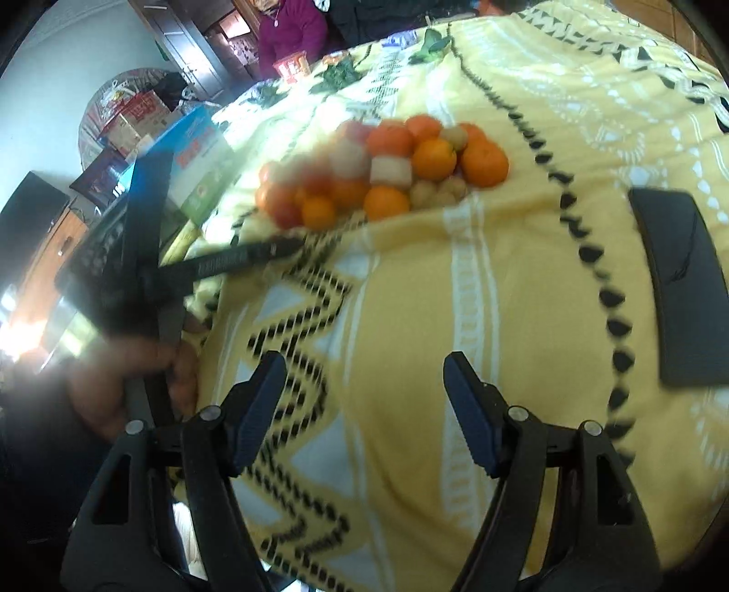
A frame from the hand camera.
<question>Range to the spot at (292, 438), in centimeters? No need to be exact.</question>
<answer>13 centimeters</answer>
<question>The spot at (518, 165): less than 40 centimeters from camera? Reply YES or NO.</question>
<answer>YES</answer>
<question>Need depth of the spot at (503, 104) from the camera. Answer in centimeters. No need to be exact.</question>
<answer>27 centimeters</answer>
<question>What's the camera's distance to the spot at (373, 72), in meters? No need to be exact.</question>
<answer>0.56 meters</answer>
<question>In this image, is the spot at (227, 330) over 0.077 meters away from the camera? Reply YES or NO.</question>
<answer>YES</answer>
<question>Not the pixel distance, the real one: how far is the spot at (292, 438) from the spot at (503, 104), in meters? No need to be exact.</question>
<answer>0.41 meters</answer>
